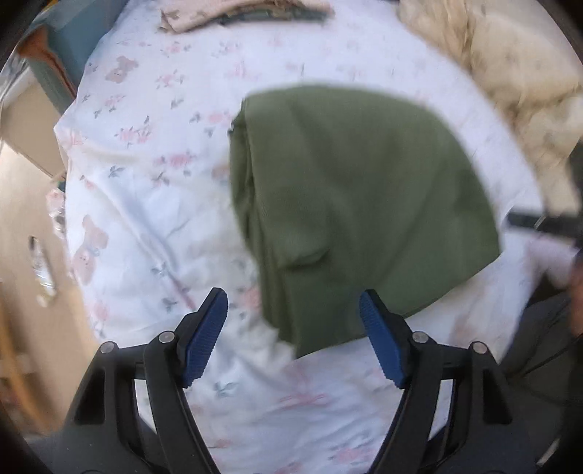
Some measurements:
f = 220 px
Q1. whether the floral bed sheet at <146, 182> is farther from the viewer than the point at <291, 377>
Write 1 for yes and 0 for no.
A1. 1

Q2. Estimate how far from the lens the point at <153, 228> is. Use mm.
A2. 184

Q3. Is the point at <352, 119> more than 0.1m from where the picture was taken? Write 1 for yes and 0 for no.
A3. 1

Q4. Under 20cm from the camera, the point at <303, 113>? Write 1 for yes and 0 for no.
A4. 1

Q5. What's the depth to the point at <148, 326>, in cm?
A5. 15.1

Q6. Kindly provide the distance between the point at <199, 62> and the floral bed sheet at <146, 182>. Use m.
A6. 0.231

